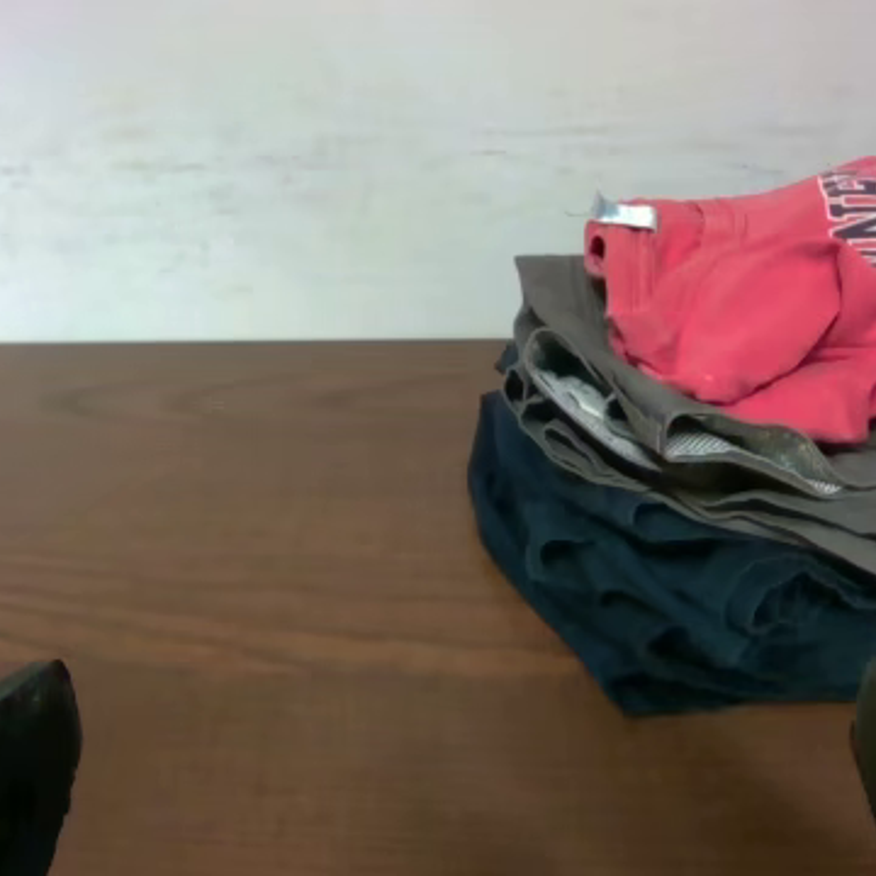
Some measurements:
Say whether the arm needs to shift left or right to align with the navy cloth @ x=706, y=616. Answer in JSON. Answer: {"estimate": "right"}
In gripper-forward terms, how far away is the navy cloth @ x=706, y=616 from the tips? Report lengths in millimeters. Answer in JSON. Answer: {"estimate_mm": 172}
